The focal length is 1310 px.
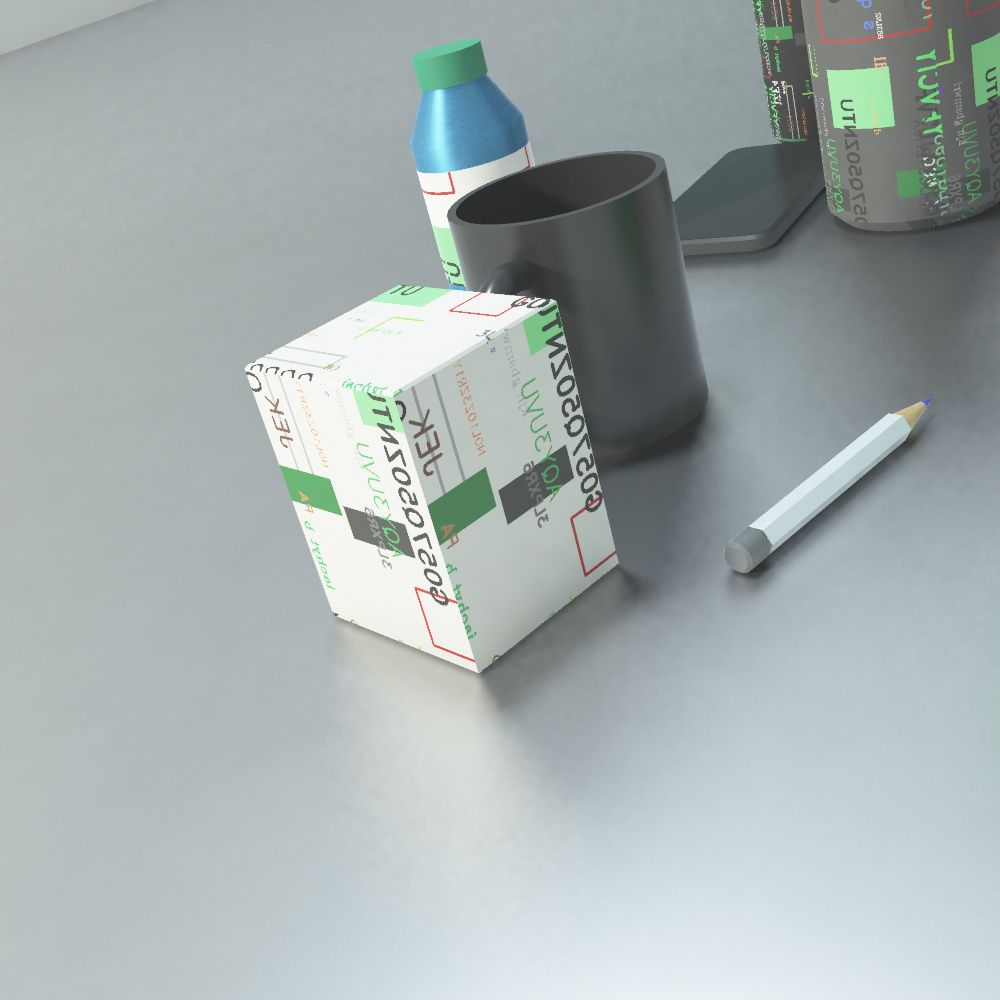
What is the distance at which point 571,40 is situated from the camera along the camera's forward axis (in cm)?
119.7

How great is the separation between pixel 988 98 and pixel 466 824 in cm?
38.5

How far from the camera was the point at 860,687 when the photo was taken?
0.297 meters

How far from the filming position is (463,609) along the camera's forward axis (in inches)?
13.00

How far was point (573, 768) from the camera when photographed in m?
0.297

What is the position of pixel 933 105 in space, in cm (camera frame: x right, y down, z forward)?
(17.1, -15.5, 51.6)

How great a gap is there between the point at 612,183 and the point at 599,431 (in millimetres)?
91

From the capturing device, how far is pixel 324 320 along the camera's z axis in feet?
2.090

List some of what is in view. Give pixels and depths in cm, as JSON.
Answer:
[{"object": "box", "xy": [440, 467], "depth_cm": 31.6}, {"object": "pencil", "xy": [820, 489], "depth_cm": 36.4}]

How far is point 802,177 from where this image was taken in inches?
24.52

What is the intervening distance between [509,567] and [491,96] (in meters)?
0.282

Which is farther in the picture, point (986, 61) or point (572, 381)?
point (986, 61)

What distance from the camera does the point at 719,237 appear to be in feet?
1.888

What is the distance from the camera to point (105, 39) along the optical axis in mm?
2633

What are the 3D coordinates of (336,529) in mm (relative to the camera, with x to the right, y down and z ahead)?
(-44, 8, 355)

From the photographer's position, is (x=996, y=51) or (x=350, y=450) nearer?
(x=350, y=450)

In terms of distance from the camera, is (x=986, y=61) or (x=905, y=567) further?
(x=986, y=61)

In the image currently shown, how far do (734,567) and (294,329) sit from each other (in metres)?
0.344
